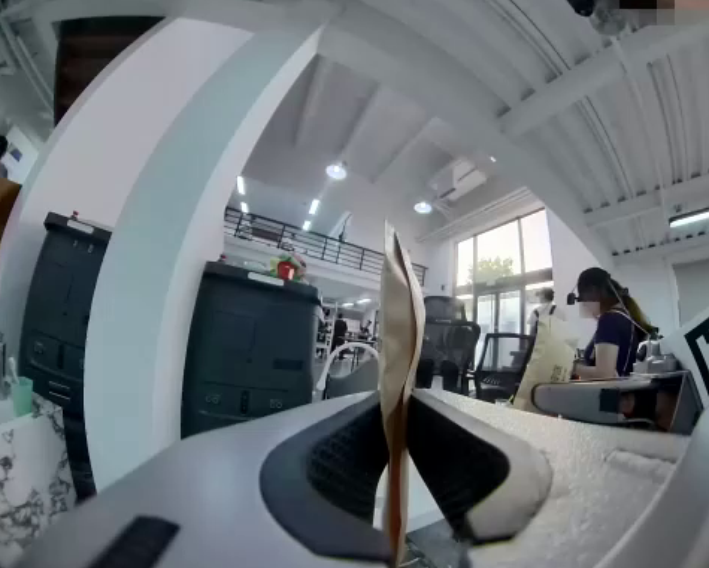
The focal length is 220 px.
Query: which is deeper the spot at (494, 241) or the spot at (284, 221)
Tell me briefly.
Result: I think the spot at (284, 221).
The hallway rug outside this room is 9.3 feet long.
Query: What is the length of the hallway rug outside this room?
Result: 9.3 feet
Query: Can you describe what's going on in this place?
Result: This is a wide, distorted view of a bright, high-ceilinged workspace, with a gripper holding a thin, tan item upright in the foreground. Large dark cases stand near a pale pillar on the left, while office chairs and a person in a dark cap are on the right. A railed upper level and tall windows are visible in the background.
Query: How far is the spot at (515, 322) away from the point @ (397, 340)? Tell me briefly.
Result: 6.03 metres
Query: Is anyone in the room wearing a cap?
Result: Yes, the person on the right.
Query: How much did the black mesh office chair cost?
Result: The photo can't tell me that.
